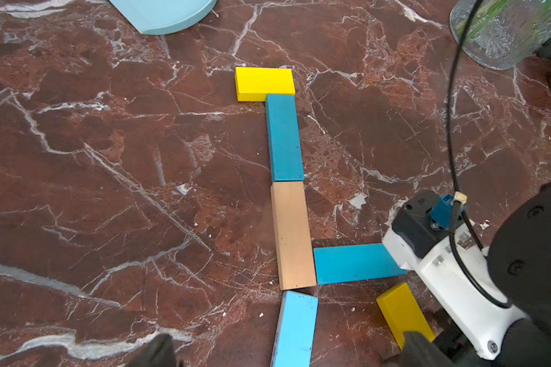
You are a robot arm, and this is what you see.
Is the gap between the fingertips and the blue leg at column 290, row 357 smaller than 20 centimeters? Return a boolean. True
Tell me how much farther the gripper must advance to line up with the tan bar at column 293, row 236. The tan bar at column 293, row 236 is 14.6 centimeters ahead.
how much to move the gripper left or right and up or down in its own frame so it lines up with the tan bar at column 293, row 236 It's 0.6 centimeters right and 6.5 centimeters down in the gripper's frame.
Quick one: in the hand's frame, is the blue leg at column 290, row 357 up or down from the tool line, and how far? It's 12.6 centimeters down in the gripper's frame.
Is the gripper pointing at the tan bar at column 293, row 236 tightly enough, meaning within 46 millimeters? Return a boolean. False
